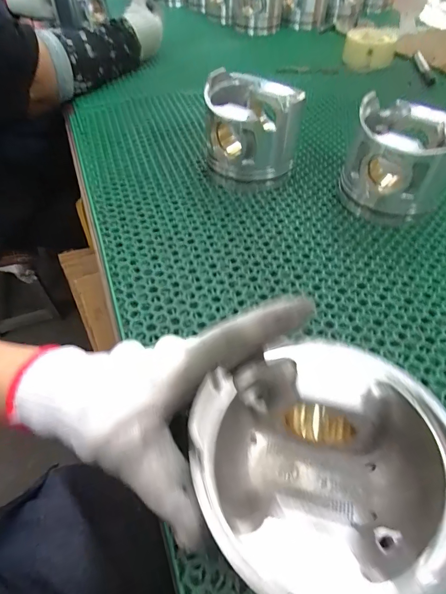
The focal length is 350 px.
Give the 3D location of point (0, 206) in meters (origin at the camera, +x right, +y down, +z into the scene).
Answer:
(-0.444, -0.182, 0.707)

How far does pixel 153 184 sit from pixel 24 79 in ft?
0.927

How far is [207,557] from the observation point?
0.205 metres

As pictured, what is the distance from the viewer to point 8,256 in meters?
0.824

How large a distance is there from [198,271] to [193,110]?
34.5 cm

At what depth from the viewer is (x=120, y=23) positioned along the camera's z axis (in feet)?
1.952

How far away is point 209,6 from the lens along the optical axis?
87.3 centimetres

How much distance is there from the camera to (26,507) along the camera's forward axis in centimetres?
36.8

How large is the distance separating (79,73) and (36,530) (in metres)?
0.622

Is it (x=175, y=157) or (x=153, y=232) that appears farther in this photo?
(x=175, y=157)

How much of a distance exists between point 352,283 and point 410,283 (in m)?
0.056

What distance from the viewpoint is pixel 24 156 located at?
0.648 meters

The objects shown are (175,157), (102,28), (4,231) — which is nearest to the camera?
(175,157)

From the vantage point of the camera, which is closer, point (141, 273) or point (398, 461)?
point (398, 461)

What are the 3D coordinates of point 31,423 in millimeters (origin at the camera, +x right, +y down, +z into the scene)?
(-106, 70, 196)

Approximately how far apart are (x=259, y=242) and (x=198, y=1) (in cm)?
96.3

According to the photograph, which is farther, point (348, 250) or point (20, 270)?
point (20, 270)

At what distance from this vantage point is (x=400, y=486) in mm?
183

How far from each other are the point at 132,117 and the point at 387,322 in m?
0.470

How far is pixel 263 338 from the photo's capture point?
0.607 feet

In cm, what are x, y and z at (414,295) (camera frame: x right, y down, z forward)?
(17.7, -0.1, 32.7)

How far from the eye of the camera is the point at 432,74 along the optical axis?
628 mm

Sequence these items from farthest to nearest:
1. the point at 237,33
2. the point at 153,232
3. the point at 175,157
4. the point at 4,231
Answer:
the point at 237,33 > the point at 4,231 > the point at 175,157 > the point at 153,232
